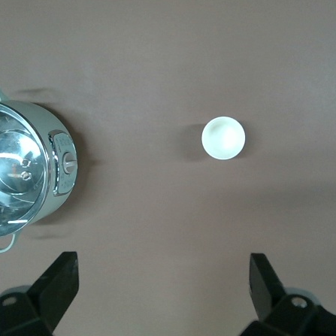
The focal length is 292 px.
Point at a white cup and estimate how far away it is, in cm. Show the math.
Pixel: (223, 137)
Opposite edges: (201, 138), (245, 138)
Span in the image = 245 - 201 = 44 px
Physical span ≈ 8.0 cm
Depth = focal length * physical span / span in the image = 292 * 8.0 / 44 = 53.1 cm
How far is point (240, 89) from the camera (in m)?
0.593
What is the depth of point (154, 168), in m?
0.618
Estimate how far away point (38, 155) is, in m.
0.544
